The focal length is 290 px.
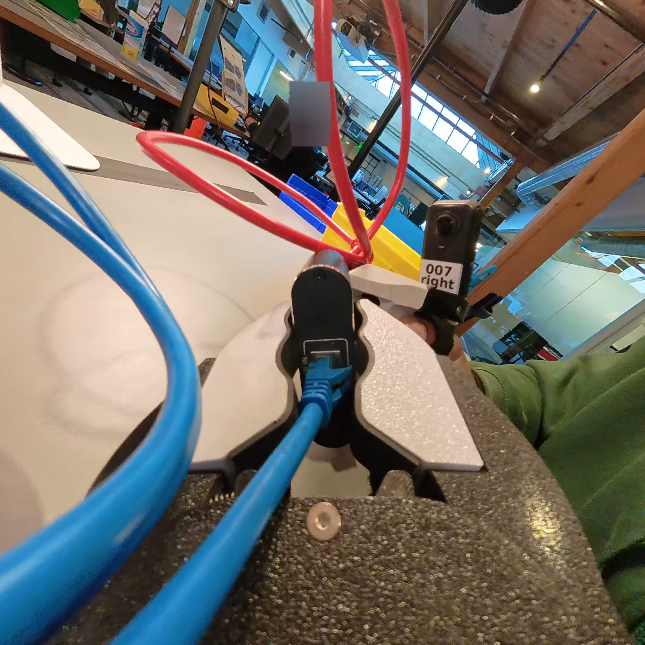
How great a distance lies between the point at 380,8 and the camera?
477.5 cm

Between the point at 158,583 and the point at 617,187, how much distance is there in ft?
6.71

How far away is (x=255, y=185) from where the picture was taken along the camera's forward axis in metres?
0.69

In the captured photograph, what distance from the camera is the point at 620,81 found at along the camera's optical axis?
288.7 cm

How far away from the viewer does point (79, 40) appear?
1.26 m

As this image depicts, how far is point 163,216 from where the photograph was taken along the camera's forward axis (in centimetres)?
32.1

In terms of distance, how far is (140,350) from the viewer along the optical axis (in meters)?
0.18

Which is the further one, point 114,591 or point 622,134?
point 622,134

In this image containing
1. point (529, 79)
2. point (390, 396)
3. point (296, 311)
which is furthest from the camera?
point (529, 79)

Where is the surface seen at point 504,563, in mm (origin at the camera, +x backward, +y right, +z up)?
(-44, 29, -38)

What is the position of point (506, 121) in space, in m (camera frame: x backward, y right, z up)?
(-4.977, 3.204, 3.476)

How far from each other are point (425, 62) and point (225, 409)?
1762 millimetres

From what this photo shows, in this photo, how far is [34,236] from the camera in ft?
0.65

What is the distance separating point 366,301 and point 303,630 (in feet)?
0.33

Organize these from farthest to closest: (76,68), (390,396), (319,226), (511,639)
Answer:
(76,68), (319,226), (390,396), (511,639)

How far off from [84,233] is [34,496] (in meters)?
0.10

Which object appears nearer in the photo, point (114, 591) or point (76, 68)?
point (114, 591)

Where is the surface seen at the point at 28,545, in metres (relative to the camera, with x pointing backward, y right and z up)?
(-0.030, -0.031, -0.023)

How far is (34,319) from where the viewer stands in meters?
0.16

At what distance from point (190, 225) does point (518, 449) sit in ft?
1.23

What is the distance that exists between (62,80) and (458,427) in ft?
13.99

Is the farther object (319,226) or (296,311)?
(319,226)

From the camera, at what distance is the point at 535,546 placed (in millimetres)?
49
